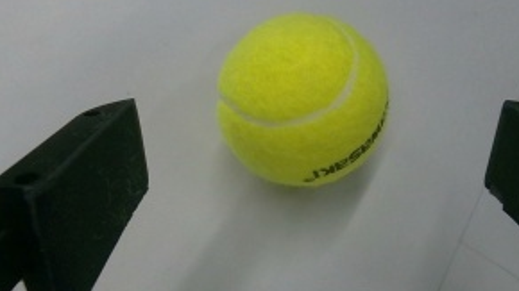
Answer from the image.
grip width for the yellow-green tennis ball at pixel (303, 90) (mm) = 58
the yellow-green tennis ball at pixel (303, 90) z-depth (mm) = 121
